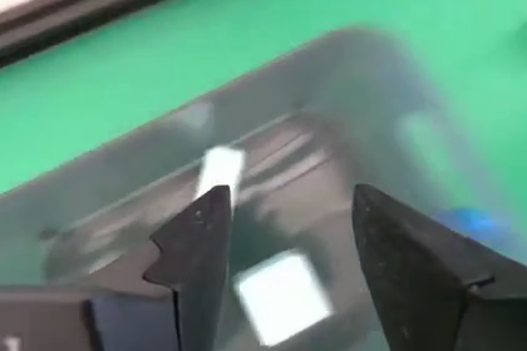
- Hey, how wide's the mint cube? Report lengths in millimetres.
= 36
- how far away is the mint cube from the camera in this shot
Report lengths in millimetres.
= 176
